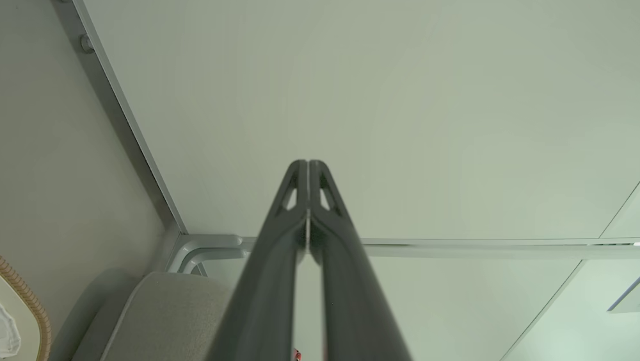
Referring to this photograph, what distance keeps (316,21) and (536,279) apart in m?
0.934

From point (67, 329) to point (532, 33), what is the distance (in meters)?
0.978

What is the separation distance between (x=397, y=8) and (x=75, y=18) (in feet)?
2.037

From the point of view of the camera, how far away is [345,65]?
554mm

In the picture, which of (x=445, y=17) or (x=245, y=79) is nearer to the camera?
(x=445, y=17)

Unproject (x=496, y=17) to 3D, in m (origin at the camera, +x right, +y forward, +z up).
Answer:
(0.283, 0.483, 0.259)

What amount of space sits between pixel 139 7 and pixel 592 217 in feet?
3.535

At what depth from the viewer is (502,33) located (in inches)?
19.65

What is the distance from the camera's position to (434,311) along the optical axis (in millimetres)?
1082

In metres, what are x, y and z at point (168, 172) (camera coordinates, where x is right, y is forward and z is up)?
(-0.369, 0.736, 0.020)

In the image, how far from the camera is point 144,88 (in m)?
0.589

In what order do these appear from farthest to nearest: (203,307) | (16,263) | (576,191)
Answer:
(576,191) → (203,307) → (16,263)

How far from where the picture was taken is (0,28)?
1.341 ft

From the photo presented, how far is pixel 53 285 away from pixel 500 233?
988 mm

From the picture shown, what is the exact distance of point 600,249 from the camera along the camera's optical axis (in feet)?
2.699

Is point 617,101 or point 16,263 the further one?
point 617,101

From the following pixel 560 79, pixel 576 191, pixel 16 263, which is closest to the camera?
pixel 16 263

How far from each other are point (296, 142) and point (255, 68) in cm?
17.9

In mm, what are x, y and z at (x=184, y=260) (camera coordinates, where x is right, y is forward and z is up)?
(-400, 910, -235)

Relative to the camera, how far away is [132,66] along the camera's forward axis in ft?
1.833

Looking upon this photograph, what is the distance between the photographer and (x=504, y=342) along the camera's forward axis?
1194 millimetres

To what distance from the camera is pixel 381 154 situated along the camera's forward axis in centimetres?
68.5

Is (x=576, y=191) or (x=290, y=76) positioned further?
(x=576, y=191)
